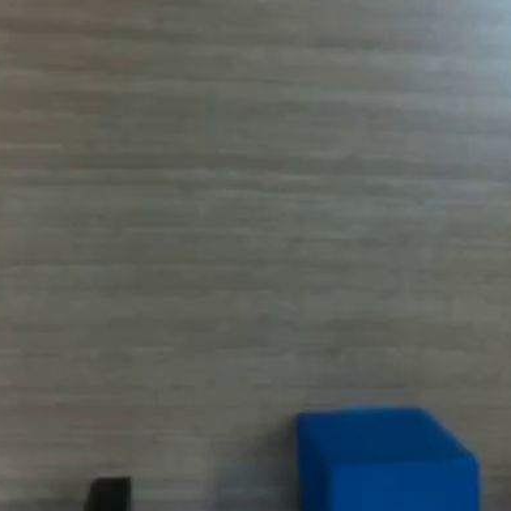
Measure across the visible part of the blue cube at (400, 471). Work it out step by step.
Physical size ≈ 3.2 cm
Edge pixels: (299, 471), (477, 471)
Size in the image = 477 - 299 = 178 px
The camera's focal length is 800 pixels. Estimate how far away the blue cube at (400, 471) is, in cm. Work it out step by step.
Depth = focal length × physical size / size in the image = 800 × 3.2 / 178 = 14.4 cm
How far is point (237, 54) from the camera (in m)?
0.148
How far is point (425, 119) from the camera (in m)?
0.153
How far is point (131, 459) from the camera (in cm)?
15.5
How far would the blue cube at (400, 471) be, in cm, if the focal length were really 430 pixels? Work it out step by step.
Depth = focal length × physical size / size in the image = 430 × 3.2 / 178 = 7.7 cm
